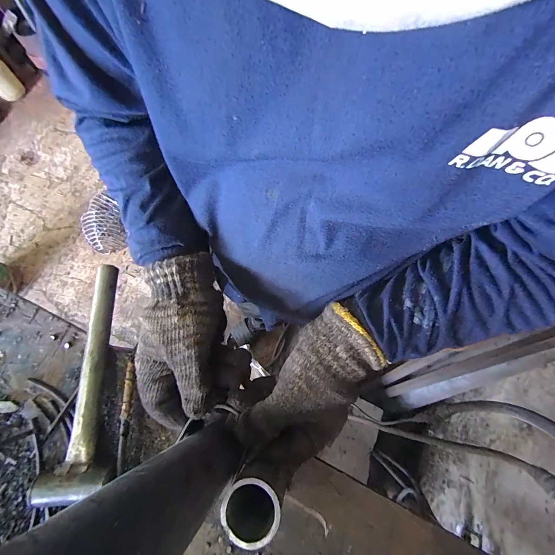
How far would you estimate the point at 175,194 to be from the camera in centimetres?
29.3

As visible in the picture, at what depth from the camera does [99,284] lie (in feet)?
1.136

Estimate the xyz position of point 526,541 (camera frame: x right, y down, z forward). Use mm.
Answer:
(448, 474, 520)

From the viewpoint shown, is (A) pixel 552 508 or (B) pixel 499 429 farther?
(B) pixel 499 429

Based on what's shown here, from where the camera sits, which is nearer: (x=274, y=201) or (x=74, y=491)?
(x=274, y=201)

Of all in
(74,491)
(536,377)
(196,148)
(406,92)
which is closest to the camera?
(406,92)

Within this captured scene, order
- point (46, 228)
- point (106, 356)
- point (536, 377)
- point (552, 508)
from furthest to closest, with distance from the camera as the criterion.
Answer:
point (46, 228), point (536, 377), point (552, 508), point (106, 356)

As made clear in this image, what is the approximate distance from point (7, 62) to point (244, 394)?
2.650 metres

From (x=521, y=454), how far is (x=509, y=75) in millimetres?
773

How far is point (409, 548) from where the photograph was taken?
27.0 centimetres

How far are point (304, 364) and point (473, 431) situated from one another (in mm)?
792

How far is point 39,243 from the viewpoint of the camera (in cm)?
143.9

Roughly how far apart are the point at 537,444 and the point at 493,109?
2.415 feet

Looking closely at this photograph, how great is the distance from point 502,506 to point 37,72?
307.8 centimetres

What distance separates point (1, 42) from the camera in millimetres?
1743

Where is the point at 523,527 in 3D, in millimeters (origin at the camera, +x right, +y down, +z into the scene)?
(452, 459, 531)

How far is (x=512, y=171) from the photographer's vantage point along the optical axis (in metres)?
0.148

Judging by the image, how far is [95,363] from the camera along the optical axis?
317mm

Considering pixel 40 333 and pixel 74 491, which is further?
pixel 40 333

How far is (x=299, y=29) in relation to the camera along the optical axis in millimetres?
143

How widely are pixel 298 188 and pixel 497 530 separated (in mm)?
780

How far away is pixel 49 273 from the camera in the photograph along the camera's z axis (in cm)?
136.9

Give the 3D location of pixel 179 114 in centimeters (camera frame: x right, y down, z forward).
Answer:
(-6.7, -11.2, 19.7)
